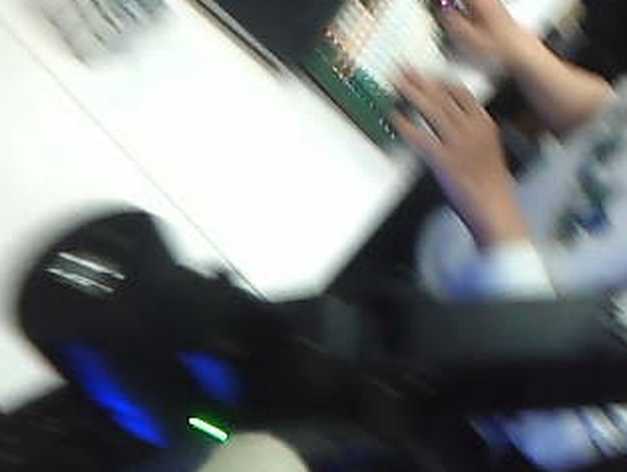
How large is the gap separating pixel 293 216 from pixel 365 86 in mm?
198

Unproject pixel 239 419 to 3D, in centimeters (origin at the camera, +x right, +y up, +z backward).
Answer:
(-2.8, -7.0, -34.3)

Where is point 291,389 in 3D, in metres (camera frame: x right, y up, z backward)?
(-0.008, -0.057, -0.337)

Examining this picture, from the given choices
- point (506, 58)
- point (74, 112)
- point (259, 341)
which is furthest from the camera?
point (506, 58)

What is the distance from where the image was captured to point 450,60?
109.2 cm

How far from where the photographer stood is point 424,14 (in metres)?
1.072

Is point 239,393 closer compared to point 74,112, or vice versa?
point 239,393

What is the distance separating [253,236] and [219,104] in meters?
0.136

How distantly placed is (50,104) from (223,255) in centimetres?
17.2

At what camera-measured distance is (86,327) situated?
1.031ft

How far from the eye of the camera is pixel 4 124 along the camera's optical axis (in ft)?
2.096

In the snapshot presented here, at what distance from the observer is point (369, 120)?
35.55 inches

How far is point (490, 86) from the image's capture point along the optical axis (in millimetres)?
1117

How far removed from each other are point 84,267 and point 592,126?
30.28 inches

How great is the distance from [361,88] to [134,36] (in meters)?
0.256

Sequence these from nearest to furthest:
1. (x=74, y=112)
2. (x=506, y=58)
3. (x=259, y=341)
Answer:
(x=259, y=341), (x=74, y=112), (x=506, y=58)

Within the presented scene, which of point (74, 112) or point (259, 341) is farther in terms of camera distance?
point (74, 112)

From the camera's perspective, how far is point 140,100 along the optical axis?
73.8 cm

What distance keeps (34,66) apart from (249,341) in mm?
434

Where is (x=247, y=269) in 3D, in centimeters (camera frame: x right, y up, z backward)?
(-5.2, -2.7, -71.1)

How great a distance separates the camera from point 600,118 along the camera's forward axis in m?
0.965

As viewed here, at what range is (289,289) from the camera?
729 mm
